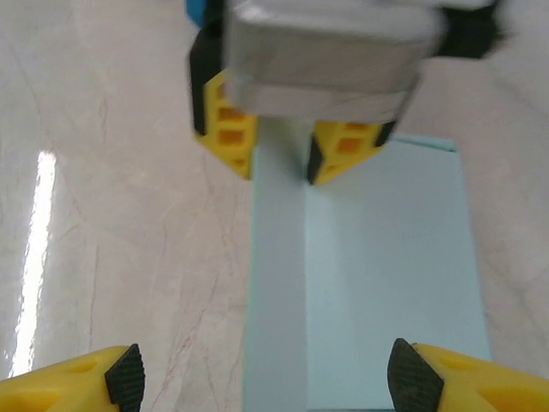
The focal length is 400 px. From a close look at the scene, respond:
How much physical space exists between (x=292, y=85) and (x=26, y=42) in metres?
0.263

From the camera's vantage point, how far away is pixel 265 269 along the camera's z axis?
158 mm

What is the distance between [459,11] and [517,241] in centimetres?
24.6

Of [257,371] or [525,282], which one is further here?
[525,282]

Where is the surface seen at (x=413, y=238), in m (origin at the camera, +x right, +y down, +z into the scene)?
(0.072, 0.017, 0.208)

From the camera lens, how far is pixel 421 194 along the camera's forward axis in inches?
8.65

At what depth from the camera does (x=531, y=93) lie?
32.9 centimetres

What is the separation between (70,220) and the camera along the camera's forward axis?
0.740 ft

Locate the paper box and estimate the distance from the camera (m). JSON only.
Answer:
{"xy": [388, 277], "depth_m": 0.195}

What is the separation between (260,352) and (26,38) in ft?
0.856

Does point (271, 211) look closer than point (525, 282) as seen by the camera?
Yes

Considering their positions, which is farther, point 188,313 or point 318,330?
point 188,313

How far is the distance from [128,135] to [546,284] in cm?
29.1

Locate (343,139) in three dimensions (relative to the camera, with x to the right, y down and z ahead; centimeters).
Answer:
(3.0, -3.0, 17.8)

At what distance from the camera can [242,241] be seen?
24.0 cm

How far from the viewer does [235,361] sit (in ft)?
0.702

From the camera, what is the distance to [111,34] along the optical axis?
27.7cm

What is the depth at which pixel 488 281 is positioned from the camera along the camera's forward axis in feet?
0.851
